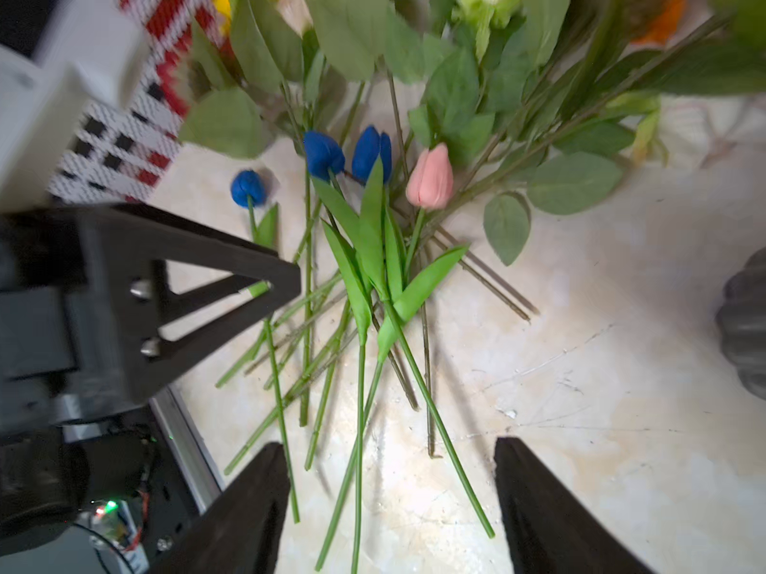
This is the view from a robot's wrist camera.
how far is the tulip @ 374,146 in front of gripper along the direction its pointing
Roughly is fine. 9 inches.
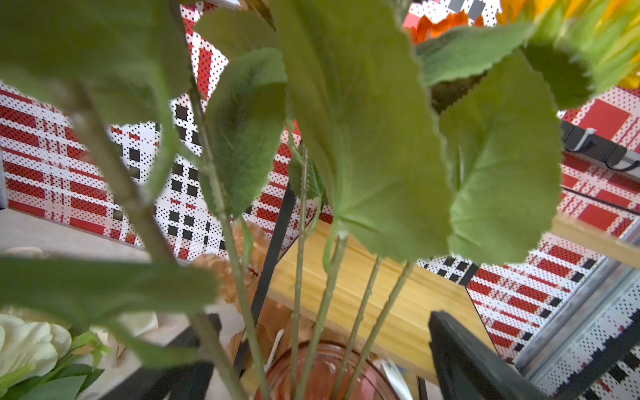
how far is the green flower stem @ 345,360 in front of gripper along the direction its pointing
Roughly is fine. 1 inch.
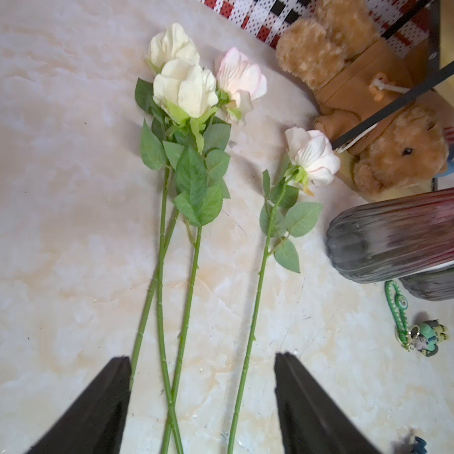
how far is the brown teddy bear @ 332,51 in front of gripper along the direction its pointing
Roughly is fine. 15 inches.
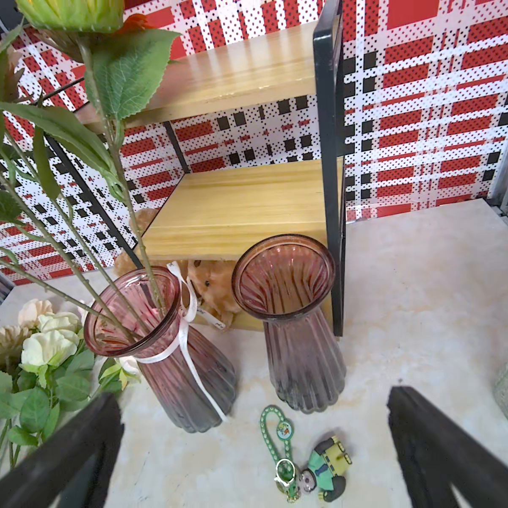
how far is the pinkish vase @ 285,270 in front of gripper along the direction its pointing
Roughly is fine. 8 inches.
